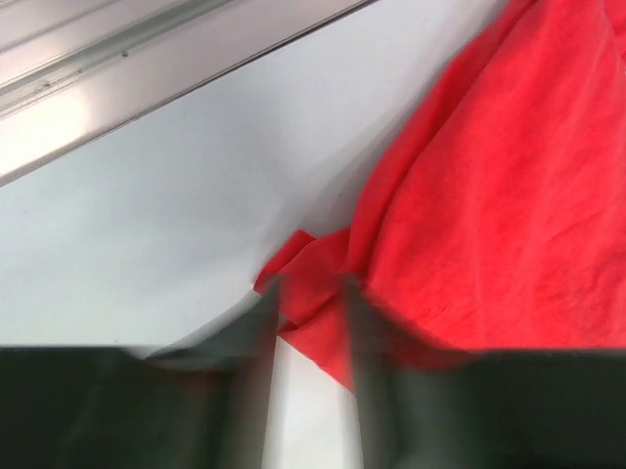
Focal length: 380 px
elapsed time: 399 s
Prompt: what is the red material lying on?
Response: a white surface

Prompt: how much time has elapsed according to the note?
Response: 399 s

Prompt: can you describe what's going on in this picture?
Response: a piece of red fabric lies slightly wrinkled on a plain white surface, with a silvery metal rail running across the upper left corner. two dark, blurry gripper fingers reach in from the bottom, close to a corner of the fabric.

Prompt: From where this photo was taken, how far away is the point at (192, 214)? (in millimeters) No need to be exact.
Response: 161

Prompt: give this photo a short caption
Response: gripper over a red cloth

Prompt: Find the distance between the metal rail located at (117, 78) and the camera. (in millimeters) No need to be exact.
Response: 143

